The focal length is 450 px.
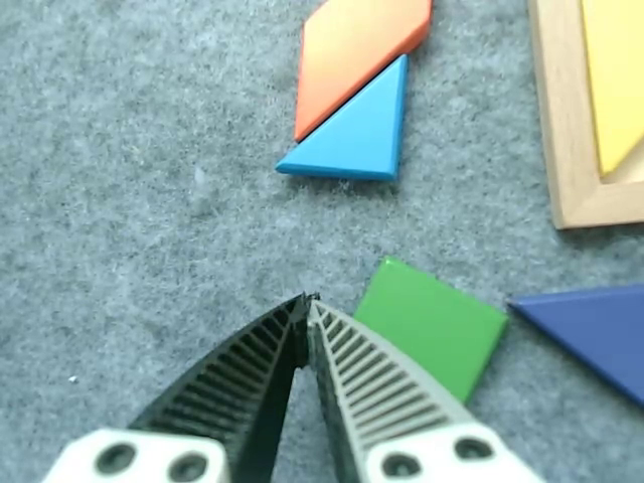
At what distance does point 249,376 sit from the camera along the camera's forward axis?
0.316ft

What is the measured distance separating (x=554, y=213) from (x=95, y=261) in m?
0.137

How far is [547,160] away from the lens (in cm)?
11.9

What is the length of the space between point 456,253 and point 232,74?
0.086 metres

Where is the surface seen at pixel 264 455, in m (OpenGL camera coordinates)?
(-0.012, -0.043, -0.093)

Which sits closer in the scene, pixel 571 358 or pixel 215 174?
pixel 571 358

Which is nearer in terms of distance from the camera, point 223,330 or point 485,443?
point 485,443

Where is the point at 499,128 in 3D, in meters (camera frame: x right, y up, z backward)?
(0.049, 0.031, -0.127)

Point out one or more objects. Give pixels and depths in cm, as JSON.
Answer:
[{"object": "light blue triangle", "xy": [357, 137], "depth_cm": 12.5}, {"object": "orange parallelogram", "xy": [357, 50], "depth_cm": 12.6}, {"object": "green square", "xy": [433, 326], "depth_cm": 11.9}, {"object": "dark blue triangle", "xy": [594, 326], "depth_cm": 11.2}]

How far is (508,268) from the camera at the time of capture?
125 mm

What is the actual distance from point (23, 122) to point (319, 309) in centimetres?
12.1

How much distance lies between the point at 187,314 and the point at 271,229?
0.037 m

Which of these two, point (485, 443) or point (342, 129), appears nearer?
point (485, 443)

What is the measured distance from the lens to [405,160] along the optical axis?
5.16 inches

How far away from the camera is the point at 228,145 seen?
0.140 m

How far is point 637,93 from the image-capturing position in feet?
0.368

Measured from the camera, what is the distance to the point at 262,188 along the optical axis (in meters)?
0.138

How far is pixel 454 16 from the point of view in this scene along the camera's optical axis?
0.130 metres
